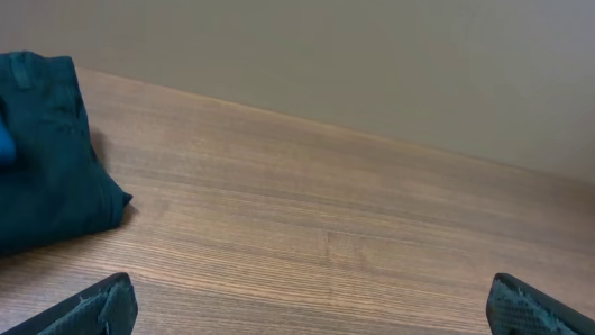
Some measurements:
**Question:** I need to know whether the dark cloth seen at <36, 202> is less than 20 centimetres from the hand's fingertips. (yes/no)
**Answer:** No.

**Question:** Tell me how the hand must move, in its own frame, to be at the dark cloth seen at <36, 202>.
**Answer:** 19.9 centimetres to the left, 6.8 centimetres down, 14.8 centimetres forward.

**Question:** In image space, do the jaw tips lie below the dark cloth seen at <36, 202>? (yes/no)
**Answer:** Yes.

